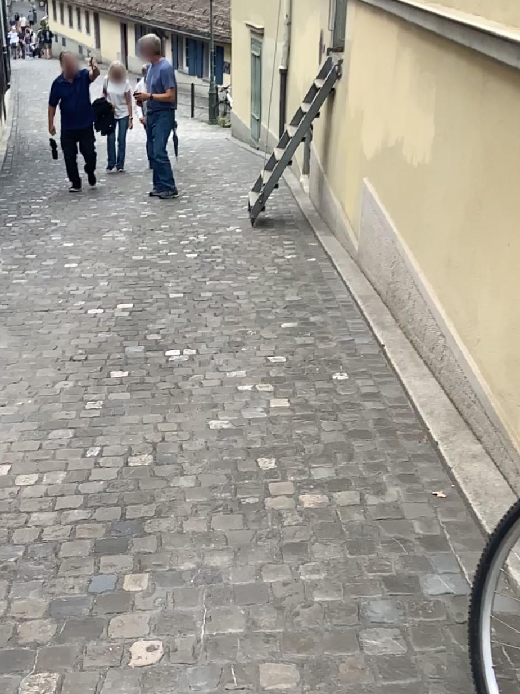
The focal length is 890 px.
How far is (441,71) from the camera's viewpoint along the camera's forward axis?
4.04 meters

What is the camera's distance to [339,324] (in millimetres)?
4998

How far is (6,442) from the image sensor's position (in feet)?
11.3

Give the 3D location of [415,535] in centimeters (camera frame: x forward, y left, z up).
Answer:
(266, -47, -57)

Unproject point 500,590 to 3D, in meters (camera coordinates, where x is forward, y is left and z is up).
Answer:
(2.31, -0.63, -0.64)

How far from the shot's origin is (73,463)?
127 inches

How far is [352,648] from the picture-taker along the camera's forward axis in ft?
7.01

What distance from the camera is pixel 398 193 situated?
4886mm

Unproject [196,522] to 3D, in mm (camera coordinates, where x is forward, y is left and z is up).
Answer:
(2770, 199, -549)

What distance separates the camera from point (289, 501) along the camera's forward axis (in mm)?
2895

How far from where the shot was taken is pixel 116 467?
318 centimetres

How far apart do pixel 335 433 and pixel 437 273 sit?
0.99m

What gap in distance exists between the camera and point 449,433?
10.9 feet

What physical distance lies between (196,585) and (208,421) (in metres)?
1.22
